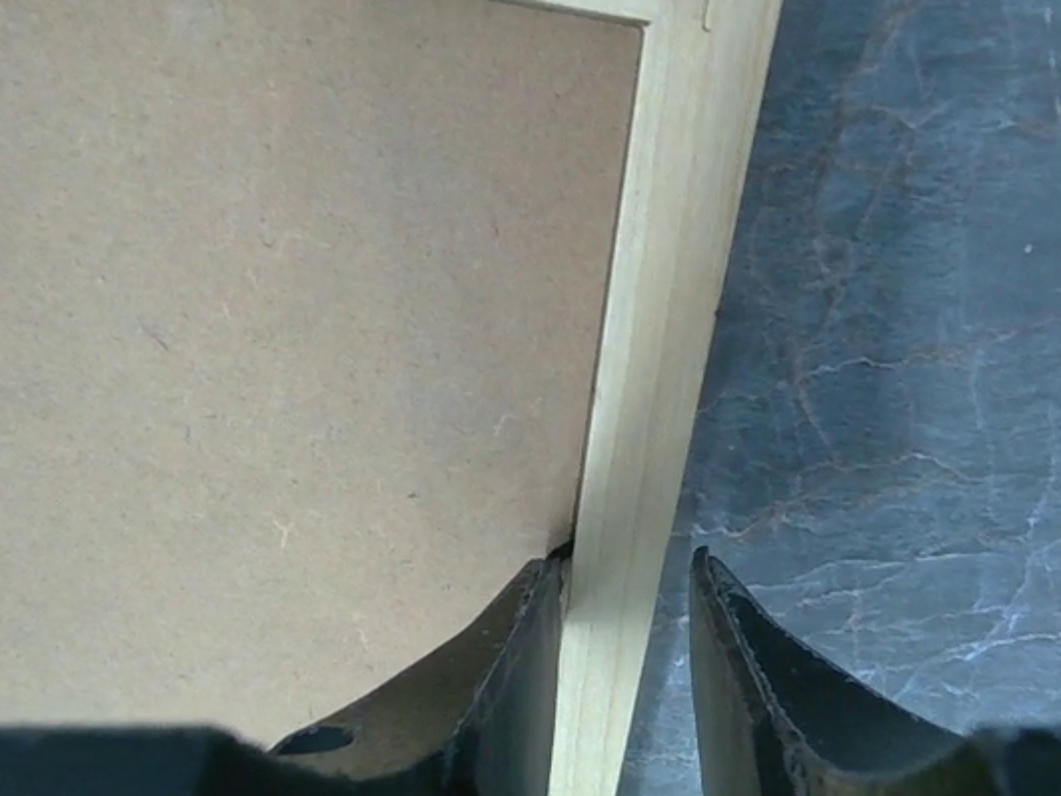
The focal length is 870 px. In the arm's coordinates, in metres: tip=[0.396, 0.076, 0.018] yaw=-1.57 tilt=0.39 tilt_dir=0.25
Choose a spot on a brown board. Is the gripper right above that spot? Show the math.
Brown board: pixel (204, 225)
Spot straight below the gripper: (627, 554)
Offset right in the picture ≈ -0.064 m
Offset up in the picture ≈ 0.057 m
Picture right, in the arm's axes = (cos(yaw), sin(yaw)) = (cos(-1.57), sin(-1.57)) = (0.001, -1.000)
Picture up, in the arm's axes = (-sin(yaw), cos(yaw)) = (1.000, 0.001)
Move = offset right · picture right + offset up · picture up = -0.064 · (0.001, -1.000) + 0.057 · (1.000, 0.001) = (0.057, 0.064) m
New position = tip + move = (0.396, 0.076) + (0.057, 0.064) = (0.453, 0.140) m
Distance to move = √(0.057² + 0.064²) = 0.086 m
Lined up (within 0.02 m)? 0.086 ≥ 0.02, so no
